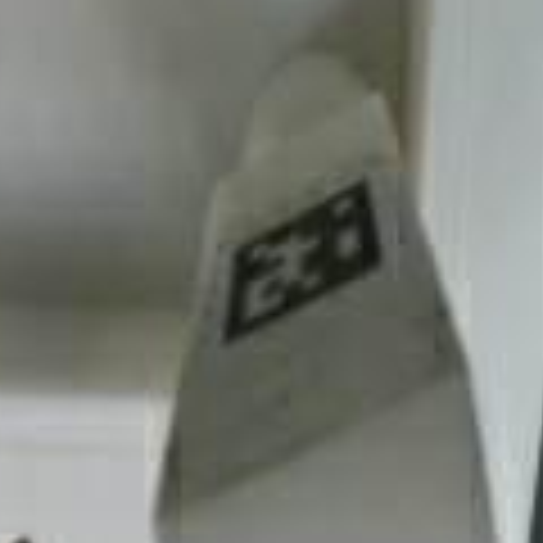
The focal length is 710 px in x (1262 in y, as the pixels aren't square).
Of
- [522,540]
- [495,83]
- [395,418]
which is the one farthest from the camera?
[522,540]

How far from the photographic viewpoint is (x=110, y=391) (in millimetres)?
146

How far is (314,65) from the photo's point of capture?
14.8 centimetres

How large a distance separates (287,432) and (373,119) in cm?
5.8

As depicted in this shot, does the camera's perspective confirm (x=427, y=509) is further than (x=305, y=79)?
No

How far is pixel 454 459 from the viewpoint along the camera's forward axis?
6.5cm

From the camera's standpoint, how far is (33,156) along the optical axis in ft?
0.518

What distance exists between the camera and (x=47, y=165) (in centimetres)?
15.8

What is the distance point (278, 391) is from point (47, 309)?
105 mm

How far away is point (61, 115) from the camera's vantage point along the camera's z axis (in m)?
0.156

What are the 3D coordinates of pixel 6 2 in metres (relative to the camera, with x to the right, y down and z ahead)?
(-0.055, -0.032, 0.151)

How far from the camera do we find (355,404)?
67 mm

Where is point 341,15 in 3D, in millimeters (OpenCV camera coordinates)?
(15, -31, 151)

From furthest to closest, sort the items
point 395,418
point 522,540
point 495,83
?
point 522,540, point 495,83, point 395,418

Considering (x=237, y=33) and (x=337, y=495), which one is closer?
(x=337, y=495)

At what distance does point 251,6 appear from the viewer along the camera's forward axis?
0.151 metres

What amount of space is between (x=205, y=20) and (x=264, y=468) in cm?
9.6

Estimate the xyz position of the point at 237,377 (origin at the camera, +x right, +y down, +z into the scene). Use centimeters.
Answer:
(-0.4, 0.7, 7.9)

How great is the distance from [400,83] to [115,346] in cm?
7.0

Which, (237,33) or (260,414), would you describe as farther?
(237,33)

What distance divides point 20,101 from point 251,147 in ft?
0.165

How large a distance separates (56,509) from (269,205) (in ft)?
0.219

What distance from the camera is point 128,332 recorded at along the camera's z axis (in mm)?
160
